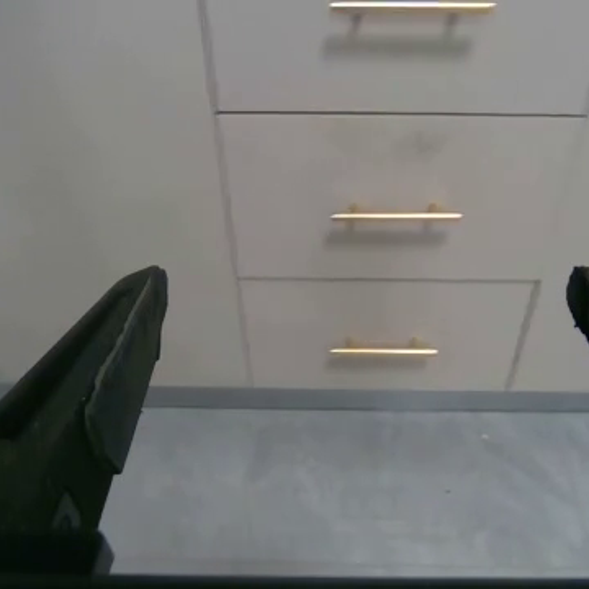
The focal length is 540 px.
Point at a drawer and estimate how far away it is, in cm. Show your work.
Location: (462, 318)
Edge pixels: (247, 333), (517, 337)
Apparent size = sqrt((517 - 247)**2 + (337 - 333)**2) = 270 px
True size ~ 37.5 cm
Depth = focal length * true size / apparent size = 540 * 37.5 / 270 = 75.0 cm
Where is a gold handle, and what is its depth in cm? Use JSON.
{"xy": [354, 349], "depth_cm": 74.7}
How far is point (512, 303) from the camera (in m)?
0.700
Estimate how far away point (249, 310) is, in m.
0.729
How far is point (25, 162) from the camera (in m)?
0.610
